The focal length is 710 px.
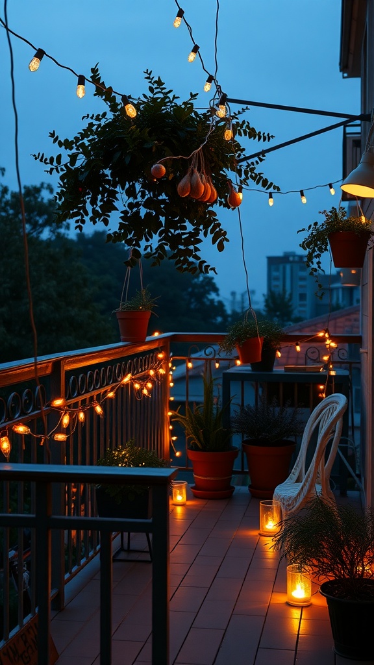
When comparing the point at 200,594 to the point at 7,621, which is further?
the point at 200,594

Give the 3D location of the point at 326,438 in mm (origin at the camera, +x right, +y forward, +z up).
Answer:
(713, 3605, -538)

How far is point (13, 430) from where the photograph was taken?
2527mm

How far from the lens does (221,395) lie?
18.2 ft

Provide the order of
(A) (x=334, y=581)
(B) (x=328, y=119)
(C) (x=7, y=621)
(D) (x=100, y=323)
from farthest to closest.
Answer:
1. (B) (x=328, y=119)
2. (D) (x=100, y=323)
3. (A) (x=334, y=581)
4. (C) (x=7, y=621)

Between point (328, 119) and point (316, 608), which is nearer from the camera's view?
point (316, 608)

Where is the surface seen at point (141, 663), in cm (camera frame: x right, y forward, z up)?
(-17, 259, -121)

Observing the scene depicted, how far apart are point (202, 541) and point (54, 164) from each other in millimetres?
2288

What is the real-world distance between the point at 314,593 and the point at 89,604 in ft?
3.44

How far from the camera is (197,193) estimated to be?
8.57 ft

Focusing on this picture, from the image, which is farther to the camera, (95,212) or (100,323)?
(100,323)

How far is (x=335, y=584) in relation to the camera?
2754mm

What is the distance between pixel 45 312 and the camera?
18328 millimetres

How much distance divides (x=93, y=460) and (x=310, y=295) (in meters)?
18.4

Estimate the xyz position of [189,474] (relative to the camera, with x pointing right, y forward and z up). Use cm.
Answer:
(7, 1716, -344)

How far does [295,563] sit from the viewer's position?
2.84 metres

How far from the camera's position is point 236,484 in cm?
565

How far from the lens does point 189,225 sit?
10.1 feet

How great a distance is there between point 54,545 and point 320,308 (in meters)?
19.1

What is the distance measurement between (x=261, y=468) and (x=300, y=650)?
7.58ft

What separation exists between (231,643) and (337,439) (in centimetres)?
122

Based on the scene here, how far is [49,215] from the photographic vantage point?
69.5 feet

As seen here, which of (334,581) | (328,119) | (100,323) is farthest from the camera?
(328,119)
